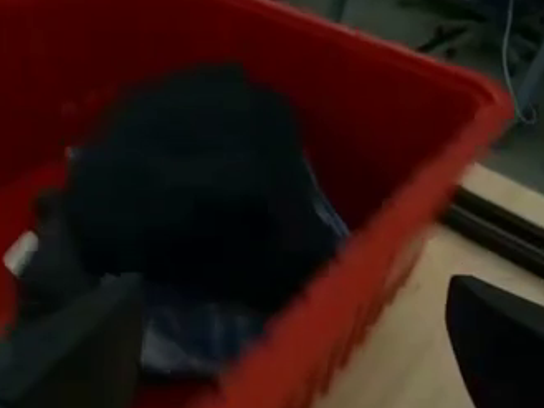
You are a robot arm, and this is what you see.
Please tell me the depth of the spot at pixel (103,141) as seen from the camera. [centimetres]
About 38.6 centimetres

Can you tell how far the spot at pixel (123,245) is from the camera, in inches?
About 13.6 inches

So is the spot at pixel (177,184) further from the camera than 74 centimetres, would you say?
No

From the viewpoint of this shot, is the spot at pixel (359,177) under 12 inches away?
No

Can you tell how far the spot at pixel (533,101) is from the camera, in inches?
About 115.7 inches

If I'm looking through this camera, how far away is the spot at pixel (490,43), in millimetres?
About 3565 millimetres

